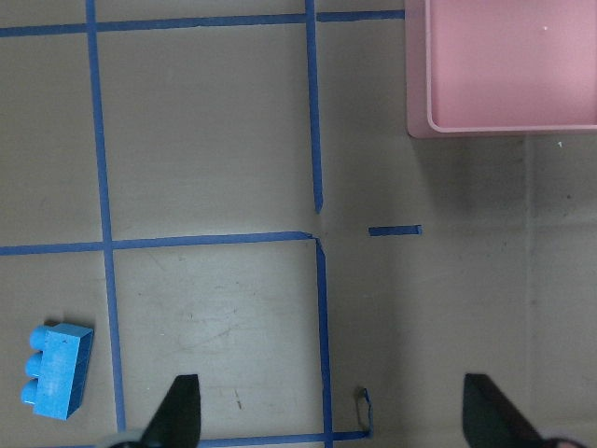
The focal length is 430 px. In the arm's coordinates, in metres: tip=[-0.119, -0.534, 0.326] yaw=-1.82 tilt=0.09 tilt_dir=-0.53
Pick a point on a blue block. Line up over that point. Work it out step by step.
Blue block: at (57, 370)
Spot straight below the gripper: (307, 269)
Offset right in the picture: about -0.274 m
Offset up in the picture: about -0.100 m
Picture right, in the arm's axes = (cos(yaw), sin(yaw)) = (cos(-1.82), sin(-1.82)) = (-0.247, -0.969)
Picture up, in the arm's axes = (-sin(yaw), cos(yaw)) = (0.969, -0.247)
Move = offset right * picture right + offset up * picture up = -0.274 * (-0.247, -0.969) + (-0.100) * (0.969, -0.247) = (-0.029, 0.290) m
Goal = tip + move = (-0.119, -0.534) + (-0.029, 0.290) = (-0.148, -0.244) m
Length of the move = sqrt((-0.029)^2 + 0.290^2) = 0.291 m
Already lined up (within 0.02 m)? 0.291 >= 0.02, so no
